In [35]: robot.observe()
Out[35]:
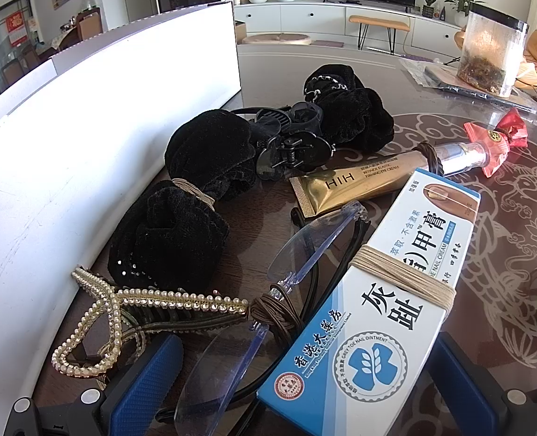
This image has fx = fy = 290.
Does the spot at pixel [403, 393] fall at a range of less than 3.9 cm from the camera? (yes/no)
No
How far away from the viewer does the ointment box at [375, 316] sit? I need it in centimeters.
8.6 cm
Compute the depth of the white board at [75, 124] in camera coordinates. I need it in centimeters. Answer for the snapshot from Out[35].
11.4 cm
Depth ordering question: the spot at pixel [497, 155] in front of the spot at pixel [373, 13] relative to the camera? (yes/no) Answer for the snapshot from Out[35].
Yes
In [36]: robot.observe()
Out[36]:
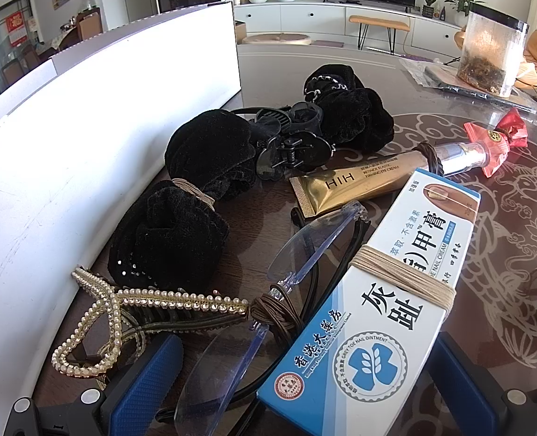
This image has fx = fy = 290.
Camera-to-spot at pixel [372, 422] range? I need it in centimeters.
6.2 cm
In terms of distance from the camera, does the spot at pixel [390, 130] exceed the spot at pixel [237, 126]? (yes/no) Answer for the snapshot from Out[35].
Yes
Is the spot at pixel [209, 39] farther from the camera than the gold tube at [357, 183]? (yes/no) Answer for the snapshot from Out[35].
Yes
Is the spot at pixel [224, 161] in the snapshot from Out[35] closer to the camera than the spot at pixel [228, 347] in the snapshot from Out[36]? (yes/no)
No
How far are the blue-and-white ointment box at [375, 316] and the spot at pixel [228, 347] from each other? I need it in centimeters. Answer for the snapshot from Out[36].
5.6 cm
